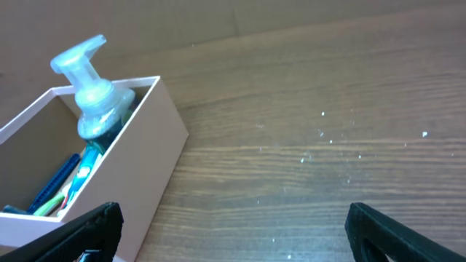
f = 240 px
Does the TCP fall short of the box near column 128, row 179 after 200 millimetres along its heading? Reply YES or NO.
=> NO
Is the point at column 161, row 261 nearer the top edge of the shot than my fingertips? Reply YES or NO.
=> NO
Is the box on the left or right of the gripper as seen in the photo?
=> left
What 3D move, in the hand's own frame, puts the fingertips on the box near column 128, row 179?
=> left 101 millimetres, down 68 millimetres and forward 116 millimetres
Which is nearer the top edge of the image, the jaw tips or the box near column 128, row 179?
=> the box near column 128, row 179
